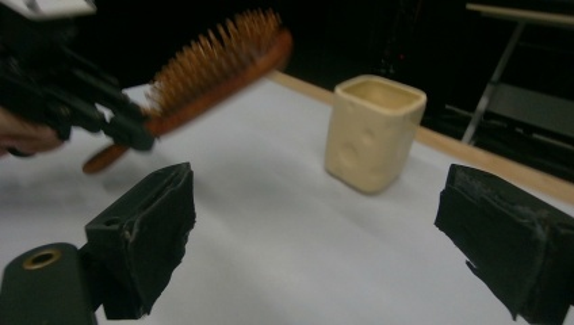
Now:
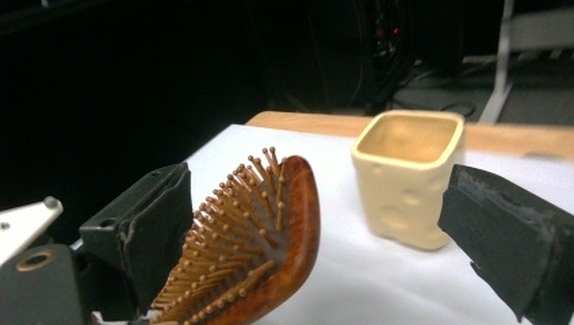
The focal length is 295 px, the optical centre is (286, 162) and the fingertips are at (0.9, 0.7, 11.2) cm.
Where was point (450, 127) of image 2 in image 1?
[414, 99]
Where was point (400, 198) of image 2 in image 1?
[359, 137]
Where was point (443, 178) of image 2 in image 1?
[397, 127]
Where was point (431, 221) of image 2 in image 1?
[377, 164]
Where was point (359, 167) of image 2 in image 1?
[337, 103]
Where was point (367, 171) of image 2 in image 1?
[343, 107]
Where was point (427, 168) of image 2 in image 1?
[388, 114]
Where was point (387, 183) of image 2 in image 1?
[354, 121]
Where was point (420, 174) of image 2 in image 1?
[381, 117]
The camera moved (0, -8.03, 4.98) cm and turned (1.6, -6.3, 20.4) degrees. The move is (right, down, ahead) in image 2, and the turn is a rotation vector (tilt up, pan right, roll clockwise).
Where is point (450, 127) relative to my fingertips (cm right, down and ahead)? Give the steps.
In image 1: (414, 99)
Lens distortion: small
Corrected for the turn = (414, 99) rotated by (-1.6, 6.3, -20.4) degrees = (422, 56)
Disparity in y = 56 − 127 = -71 px
Pixels from centre = 56 − 162 = -106 px
Depth = (focal length × move down − pixels from centre × move ahead) ÷ disparity = (295 × (-8.03) − (-106) × 4.98) ÷ (-71) = (-2368.85 − (-527.88)) ÷ (-71) = -1840.97 ÷ (-71) = 25.9 cm
Right of the camera = (x − centre x) × depth ÷ focal length = (450 − 286) × 25.9 ÷ 295 = 14.4 cm
Down from the camera = (y − centre y) × depth ÷ focal length = (127 − 162) × 25.9 ÷ 295 = -3.1 cm
From the fingertips = (right, down, depth) − fingertips = (14.4, -3.1, 25.9) − (0.9, 0.7, 11.2) = (13.5, -3.8, 14.7) cm
If I closed now, would that point be between the fingertips? no
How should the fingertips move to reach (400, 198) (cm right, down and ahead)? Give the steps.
In image 1: (359, 137)
Lens distortion: small
Corrected for the turn = (359, 137) rotated by (-1.6, 6.3, -20.4) degrees = (381, 114)
Disparity in y = 114 − 198 = -84 px
Pixels from centre = 114 − 162 = -48 px
Depth = (focal length × move down − pixels from centre × move ahead) ÷ disparity = (295 × (-8.03) − (-48) × 4.98) ÷ (-84) = (-2368.85 − (-239.04)) ÷ (-84) = -2129.81 ÷ (-84) = 25.4 cm
Right of the camera = (x − centre x) × depth ÷ focal length = (400 − 286) × 25.4 ÷ 295 = 9.8 cm
Down from the camera = (y − centre y) × depth ÷ focal length = (198 − 162) × 25.4 ÷ 295 = 3.1 cm
From the fingertips = (right, down, depth) − fingertips = (9.8, 3.1, 25.4) − (0.9, 0.7, 11.2) = (8.9, 2.4, 14.2) cm
If I closed now, would that point be between the fingertips? no
